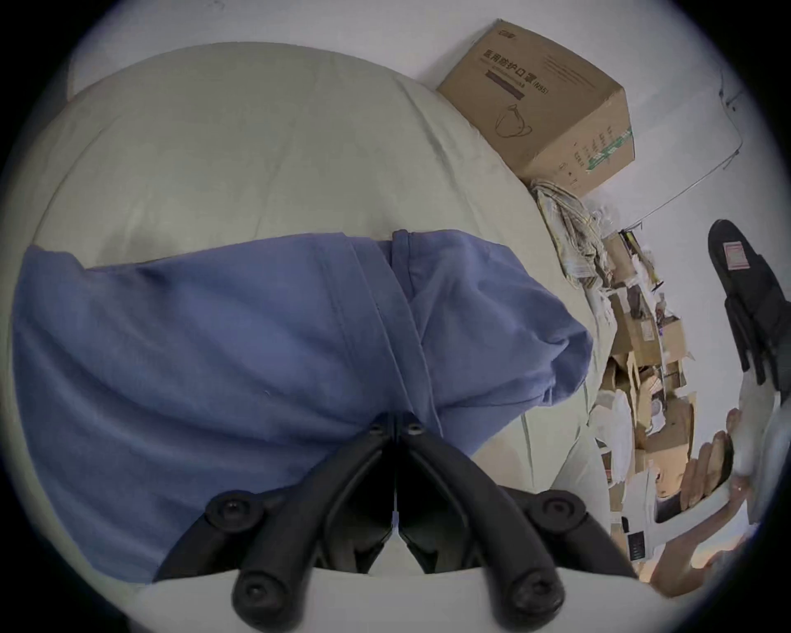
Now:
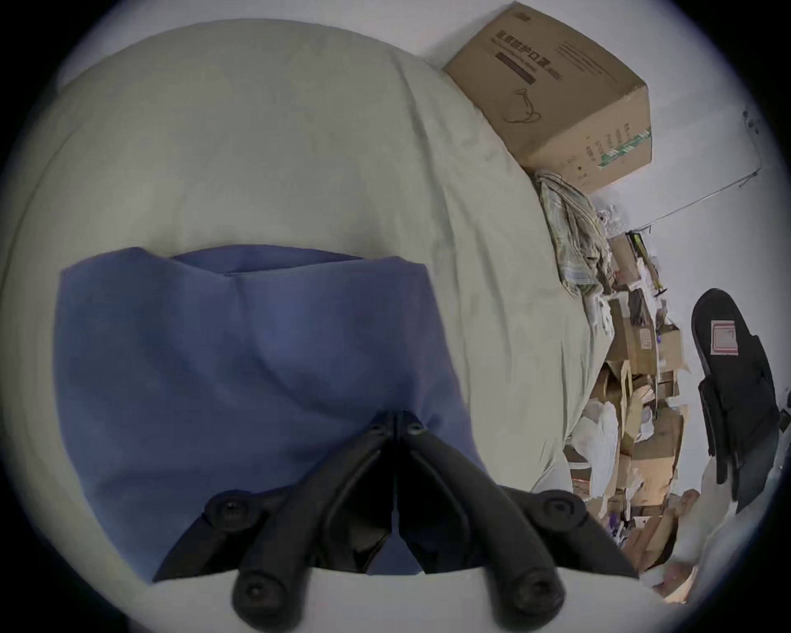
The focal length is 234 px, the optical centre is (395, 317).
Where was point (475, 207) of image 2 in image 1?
[490, 212]
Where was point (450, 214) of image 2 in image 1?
[473, 216]
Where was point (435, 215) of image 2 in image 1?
[463, 216]
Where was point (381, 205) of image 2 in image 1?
[425, 206]
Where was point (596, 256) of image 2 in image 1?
[593, 253]
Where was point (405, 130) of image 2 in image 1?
[426, 148]
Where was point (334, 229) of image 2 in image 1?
[396, 221]
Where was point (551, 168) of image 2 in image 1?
[545, 176]
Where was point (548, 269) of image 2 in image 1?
[552, 264]
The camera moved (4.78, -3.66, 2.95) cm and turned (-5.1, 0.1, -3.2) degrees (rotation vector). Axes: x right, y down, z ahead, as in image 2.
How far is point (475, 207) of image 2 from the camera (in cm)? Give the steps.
Match in image 1: (490, 212)
Lens distortion: too large to triangulate
Depth by eye: about 25.7 cm
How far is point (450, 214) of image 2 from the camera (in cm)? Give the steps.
Match in image 1: (473, 216)
Lens distortion: too large to triangulate
Depth by eye: about 22.2 cm
